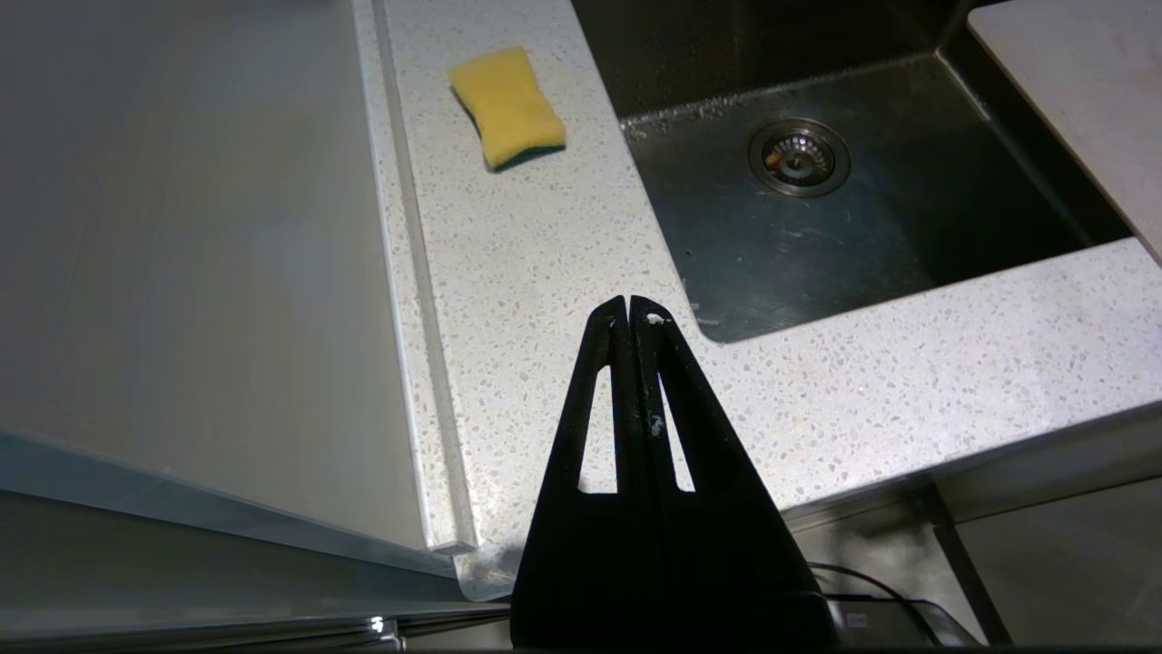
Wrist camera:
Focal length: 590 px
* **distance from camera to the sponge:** 0.427 meters.
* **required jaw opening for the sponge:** 0.056 meters.
